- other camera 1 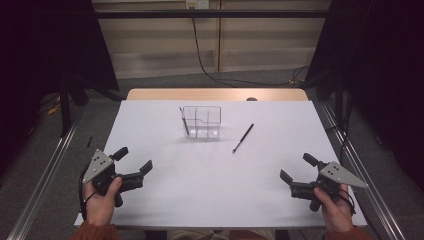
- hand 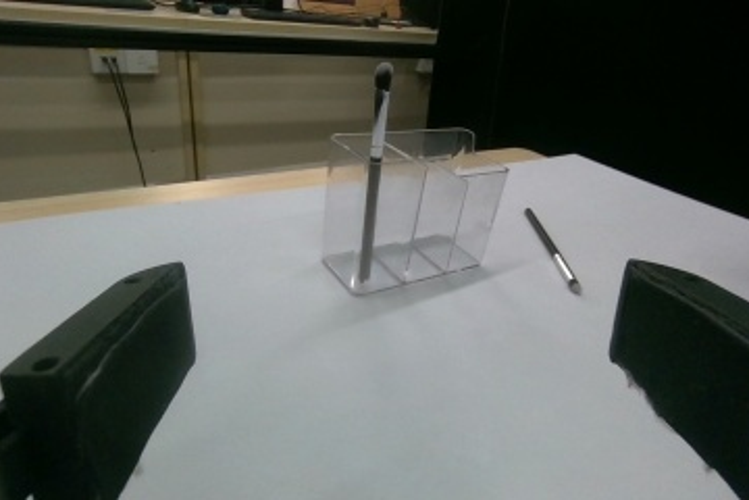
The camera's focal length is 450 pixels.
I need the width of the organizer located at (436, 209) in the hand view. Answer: The true width of the organizer located at (436, 209) in the hand view is 132 mm.
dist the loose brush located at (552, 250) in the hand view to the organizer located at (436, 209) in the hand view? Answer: As the crow flies, the loose brush located at (552, 250) in the hand view to the organizer located at (436, 209) in the hand view is 158 mm.
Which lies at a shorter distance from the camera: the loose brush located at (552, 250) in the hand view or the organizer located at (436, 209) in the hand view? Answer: Between the loose brush located at (552, 250) in the hand view and the organizer located at (436, 209) in the hand view, the one more in the foreground is the organizer.
